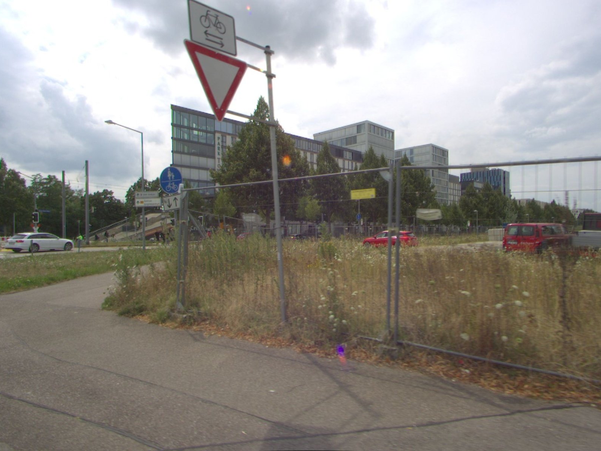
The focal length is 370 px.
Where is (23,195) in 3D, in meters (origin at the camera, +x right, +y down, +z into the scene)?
(-43.74, -4.49, 59.38)

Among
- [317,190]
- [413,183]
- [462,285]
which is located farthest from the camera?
[413,183]

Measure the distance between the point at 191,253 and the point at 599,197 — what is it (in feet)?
21.9

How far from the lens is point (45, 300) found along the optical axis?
819 centimetres

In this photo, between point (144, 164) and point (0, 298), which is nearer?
point (0, 298)

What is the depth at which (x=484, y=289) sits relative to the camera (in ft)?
12.1

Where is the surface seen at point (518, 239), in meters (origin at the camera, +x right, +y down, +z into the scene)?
(11.24, 0.71, 18.78)

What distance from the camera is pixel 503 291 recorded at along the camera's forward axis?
11.1ft

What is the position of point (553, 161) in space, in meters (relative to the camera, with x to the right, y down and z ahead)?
(2.16, -0.53, 3.12)

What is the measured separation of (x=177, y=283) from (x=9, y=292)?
6.83m

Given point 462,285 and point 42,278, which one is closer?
point 462,285

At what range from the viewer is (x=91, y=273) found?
13835mm

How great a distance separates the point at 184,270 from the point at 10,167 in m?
68.6

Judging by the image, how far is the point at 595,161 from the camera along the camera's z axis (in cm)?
293

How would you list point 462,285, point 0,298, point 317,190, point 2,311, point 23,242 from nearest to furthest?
point 462,285 < point 2,311 < point 0,298 < point 23,242 < point 317,190

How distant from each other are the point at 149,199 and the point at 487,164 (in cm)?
3116

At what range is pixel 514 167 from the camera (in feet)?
10.8

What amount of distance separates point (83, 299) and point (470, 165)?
8.07 metres

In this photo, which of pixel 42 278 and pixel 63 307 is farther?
pixel 42 278

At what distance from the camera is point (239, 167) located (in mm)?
35249

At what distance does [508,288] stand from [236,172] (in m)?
32.8

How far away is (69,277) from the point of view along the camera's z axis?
12479 mm

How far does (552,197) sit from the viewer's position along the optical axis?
3041 millimetres
